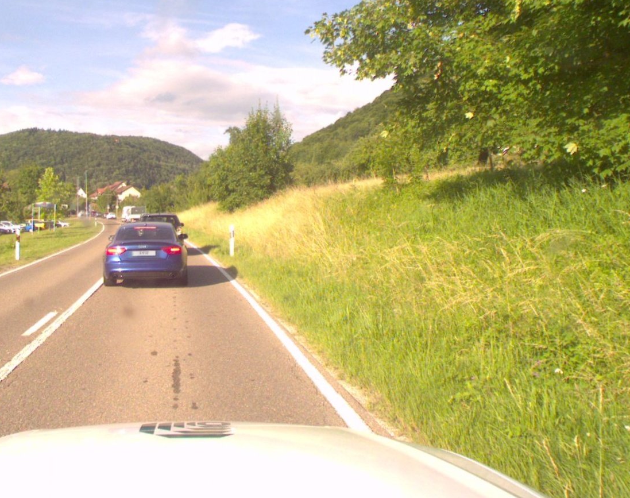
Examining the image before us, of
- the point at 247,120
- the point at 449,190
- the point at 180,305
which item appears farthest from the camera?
the point at 247,120

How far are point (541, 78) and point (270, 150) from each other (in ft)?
96.8

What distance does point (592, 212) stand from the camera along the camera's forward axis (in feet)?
28.6

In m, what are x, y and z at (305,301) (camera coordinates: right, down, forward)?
(-0.26, 0.81, 9.03)

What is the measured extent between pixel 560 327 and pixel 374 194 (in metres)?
15.8

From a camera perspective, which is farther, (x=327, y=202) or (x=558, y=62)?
(x=327, y=202)

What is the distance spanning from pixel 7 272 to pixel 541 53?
12900mm

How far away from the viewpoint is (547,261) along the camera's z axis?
8028 millimetres

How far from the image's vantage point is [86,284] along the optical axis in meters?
11.7

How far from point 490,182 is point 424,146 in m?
3.19

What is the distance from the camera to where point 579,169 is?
1110 centimetres

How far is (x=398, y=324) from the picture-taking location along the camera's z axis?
694 cm

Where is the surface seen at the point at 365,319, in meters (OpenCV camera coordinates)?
(0.47, 0.78, 6.67)

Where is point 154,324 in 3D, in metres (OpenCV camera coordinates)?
(-2.28, 1.05, 7.55)

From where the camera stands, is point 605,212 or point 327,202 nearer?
point 605,212

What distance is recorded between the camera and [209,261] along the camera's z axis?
18.1m

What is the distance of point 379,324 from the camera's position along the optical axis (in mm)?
6673

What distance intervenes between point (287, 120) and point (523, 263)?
35124mm

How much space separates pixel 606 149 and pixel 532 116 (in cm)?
113

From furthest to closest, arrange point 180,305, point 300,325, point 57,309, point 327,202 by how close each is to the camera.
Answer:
point 327,202
point 180,305
point 57,309
point 300,325

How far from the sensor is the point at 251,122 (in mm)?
39466

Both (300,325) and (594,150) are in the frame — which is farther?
(594,150)

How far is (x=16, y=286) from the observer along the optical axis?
10995mm
